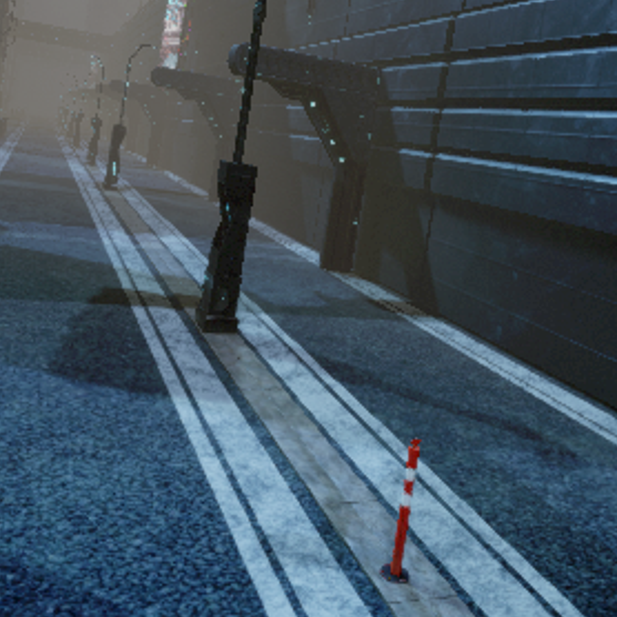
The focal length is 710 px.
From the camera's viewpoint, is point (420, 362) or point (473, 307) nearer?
point (420, 362)

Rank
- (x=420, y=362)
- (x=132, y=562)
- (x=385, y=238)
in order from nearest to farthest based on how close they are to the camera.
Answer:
(x=132, y=562)
(x=420, y=362)
(x=385, y=238)

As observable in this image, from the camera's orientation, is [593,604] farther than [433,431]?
No

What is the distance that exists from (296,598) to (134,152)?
53.5 m

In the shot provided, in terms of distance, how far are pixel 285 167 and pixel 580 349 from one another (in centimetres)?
1394

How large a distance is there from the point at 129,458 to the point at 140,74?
56.9 meters

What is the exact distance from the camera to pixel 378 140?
53.4 feet

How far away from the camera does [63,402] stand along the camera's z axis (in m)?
7.57

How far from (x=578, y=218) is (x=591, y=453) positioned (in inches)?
136

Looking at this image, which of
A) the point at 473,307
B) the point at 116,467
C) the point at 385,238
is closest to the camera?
the point at 116,467

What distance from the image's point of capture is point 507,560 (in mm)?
6085

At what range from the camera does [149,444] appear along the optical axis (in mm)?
6984

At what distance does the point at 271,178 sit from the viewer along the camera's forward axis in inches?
939

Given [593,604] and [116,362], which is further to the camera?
[116,362]

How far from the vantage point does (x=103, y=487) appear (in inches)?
242

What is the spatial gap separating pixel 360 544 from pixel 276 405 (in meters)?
2.65

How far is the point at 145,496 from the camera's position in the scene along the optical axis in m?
6.12

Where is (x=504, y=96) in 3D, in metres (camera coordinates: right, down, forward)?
(3.41, -3.69, 11.82)

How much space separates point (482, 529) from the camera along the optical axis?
6.48 metres

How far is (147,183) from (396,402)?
82.4 feet

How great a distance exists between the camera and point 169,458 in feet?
22.3

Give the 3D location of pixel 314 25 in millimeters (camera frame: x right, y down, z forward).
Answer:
(168, -8892, 20961)

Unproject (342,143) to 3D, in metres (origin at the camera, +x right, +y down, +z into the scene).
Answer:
(0.81, -3.96, 16.37)
